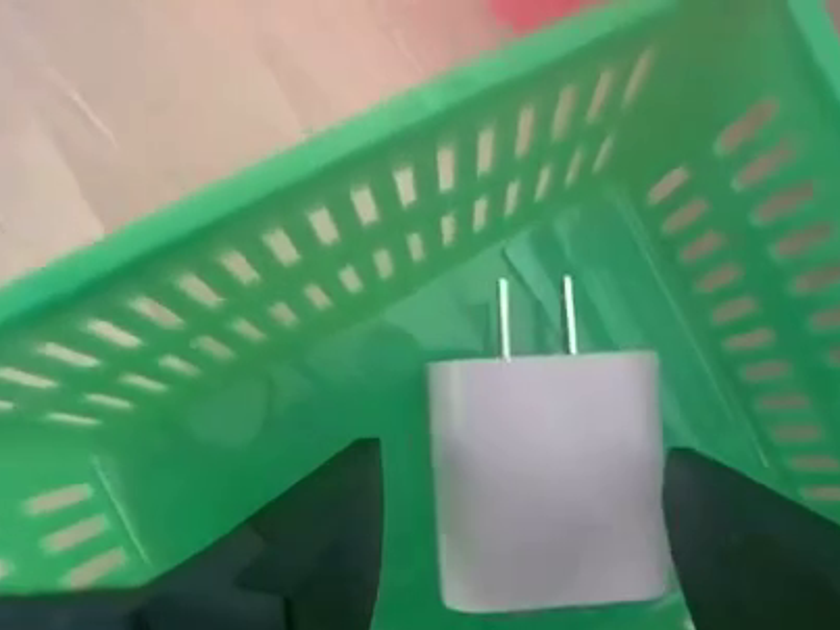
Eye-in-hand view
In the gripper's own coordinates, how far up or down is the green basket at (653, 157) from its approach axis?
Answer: 4.9 cm up
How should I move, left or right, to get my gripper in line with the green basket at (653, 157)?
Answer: right
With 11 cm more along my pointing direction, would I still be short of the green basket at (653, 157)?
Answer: nope
